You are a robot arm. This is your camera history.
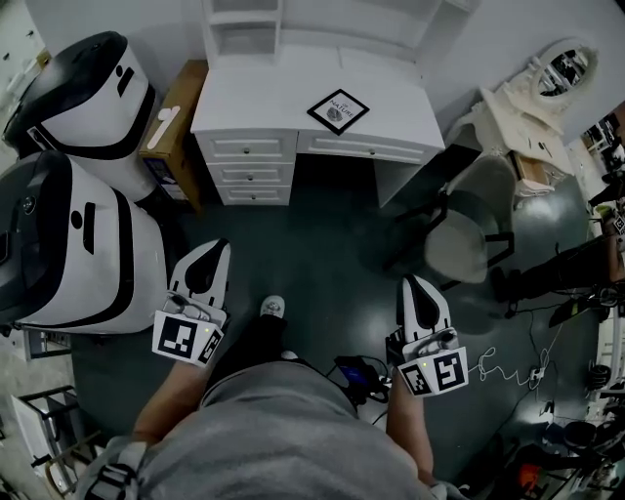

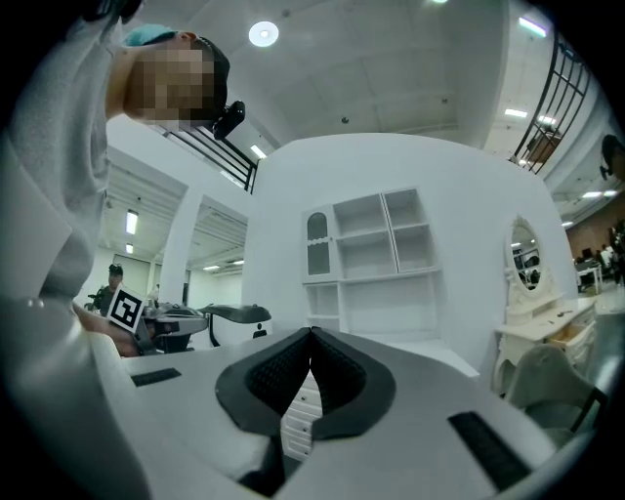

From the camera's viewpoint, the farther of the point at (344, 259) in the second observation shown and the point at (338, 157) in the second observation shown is the point at (338, 157) in the second observation shown.
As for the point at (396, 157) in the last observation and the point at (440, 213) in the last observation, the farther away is the point at (396, 157) in the last observation.
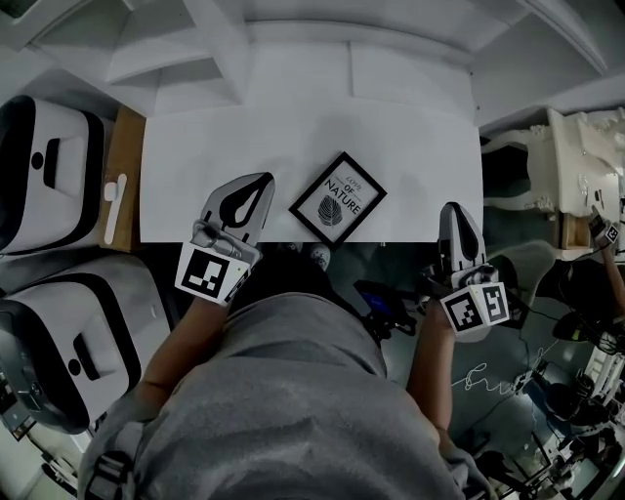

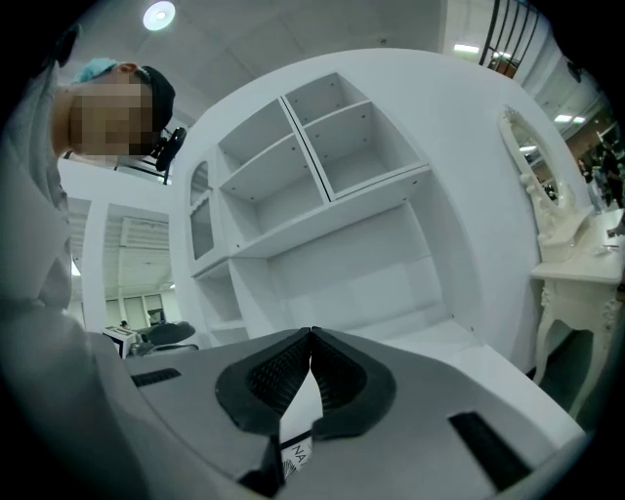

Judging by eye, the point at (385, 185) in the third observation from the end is 4.2 feet from the camera.
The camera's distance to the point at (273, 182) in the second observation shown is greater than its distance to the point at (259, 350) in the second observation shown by 6.7 feet.
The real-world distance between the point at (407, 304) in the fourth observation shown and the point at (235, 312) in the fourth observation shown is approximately 2.7 feet.
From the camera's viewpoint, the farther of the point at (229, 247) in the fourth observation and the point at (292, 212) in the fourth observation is the point at (292, 212) in the fourth observation.
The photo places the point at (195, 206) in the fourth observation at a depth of 1.9 feet.
